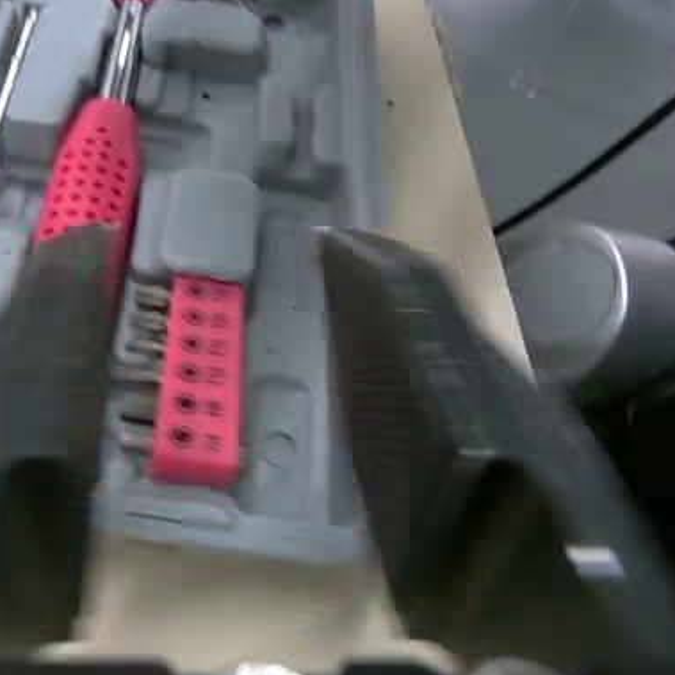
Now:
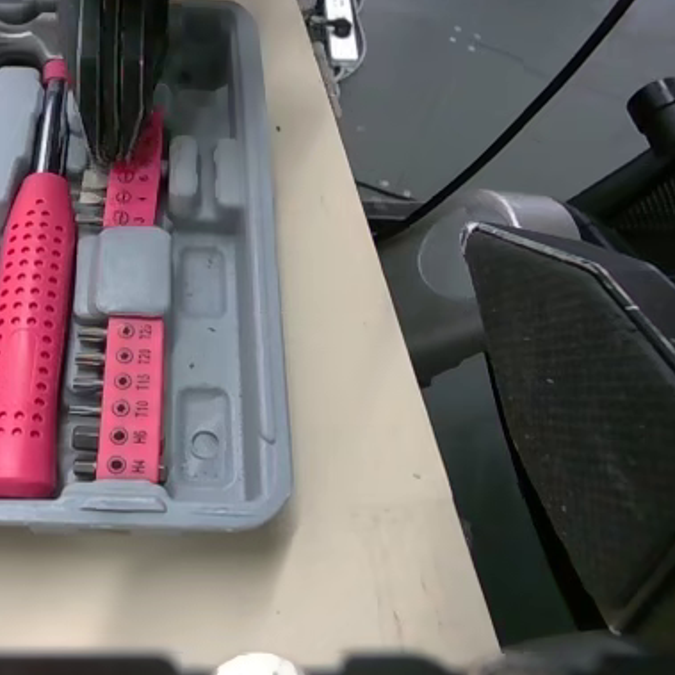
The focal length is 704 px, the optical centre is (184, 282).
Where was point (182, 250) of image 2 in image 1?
[266, 211]
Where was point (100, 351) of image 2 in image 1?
[161, 313]
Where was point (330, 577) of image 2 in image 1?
hidden
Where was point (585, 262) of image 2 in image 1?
on the gripper
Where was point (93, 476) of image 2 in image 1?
[136, 472]
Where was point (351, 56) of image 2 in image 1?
hidden
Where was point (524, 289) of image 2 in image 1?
on the gripper
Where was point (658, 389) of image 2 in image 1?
on the gripper
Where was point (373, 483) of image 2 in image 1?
hidden
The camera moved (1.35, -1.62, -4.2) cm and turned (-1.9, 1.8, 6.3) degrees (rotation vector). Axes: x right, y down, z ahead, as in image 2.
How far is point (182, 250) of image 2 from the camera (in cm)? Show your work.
Same point in image 1: (266, 211)
Lens distortion: small
With the camera's turn undone = (266, 211) rotated by (1.9, -1.8, -6.3) degrees = (234, 180)
Shift in y = 180 - 250 = -70 px
Pixels from centre = 180 - 282 = -102 px
Depth = (focal length · move down - pixels from centre · move ahead) / shift = (704 · (-1.62) - (-102) · (-4.2)) / (-70) = (-1140.48 - 428.4) / (-70) = -1568.88 / (-70) = 22.4 cm
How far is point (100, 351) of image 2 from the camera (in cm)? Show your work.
Same point in image 1: (161, 313)
Lens distortion: small
With the camera's turn undone = (161, 313) rotated by (1.9, -1.8, -6.3) degrees = (141, 293)
Shift in y = 293 - 351 = -58 px
Pixels from centre = 293 - 282 = 11 px
Depth = (focal length · move down - pixels from centre · move ahead) / shift = (704 · (-1.62) - 11 · (-4.2)) / (-58) = (-1140.48 - (-46.2)) / (-58) = -1094.28 / (-58) = 18.9 cm
